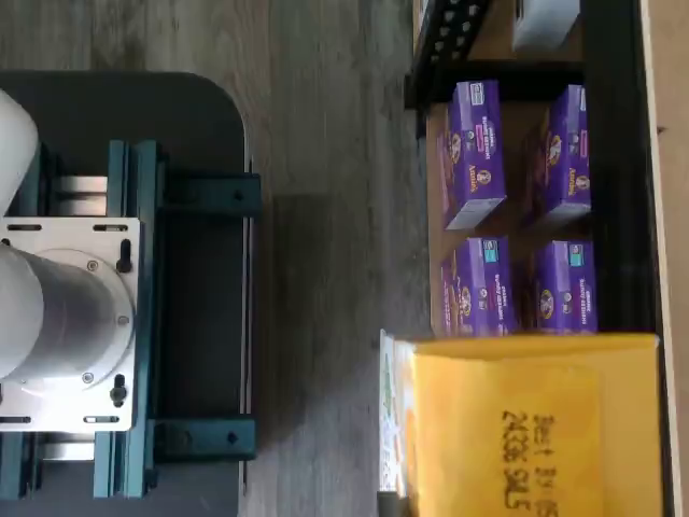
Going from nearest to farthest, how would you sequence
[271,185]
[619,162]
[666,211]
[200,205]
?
[666,211] → [619,162] → [200,205] → [271,185]

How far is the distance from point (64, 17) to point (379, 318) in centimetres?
69.7

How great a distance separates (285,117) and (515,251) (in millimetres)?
415

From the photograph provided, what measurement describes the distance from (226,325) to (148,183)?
0.160 m

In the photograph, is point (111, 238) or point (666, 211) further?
point (111, 238)

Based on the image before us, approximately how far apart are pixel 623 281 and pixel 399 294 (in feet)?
2.293

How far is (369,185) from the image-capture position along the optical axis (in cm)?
102.2

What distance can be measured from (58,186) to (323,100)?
1.646ft

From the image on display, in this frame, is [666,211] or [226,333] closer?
[666,211]

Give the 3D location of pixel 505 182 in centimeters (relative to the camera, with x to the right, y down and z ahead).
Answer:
(22.1, -12.8, 94.8)

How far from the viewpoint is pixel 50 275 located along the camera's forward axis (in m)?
0.461

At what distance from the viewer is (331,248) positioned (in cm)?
100.5

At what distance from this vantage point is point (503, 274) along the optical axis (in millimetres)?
723

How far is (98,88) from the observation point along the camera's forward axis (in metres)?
0.676

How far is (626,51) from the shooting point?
30.1 cm

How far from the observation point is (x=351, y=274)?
1001 mm

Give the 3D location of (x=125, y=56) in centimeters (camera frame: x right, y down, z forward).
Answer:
(-36.3, -34.0, 104.1)

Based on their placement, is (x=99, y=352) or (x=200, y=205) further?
(x=200, y=205)

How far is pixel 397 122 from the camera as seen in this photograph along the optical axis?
3.405 ft

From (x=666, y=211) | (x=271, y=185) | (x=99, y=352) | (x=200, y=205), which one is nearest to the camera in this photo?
(x=666, y=211)

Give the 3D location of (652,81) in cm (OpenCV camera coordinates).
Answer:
(12.8, -8.1, 28.0)

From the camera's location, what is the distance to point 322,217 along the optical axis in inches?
39.84

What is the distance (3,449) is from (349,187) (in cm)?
61.1
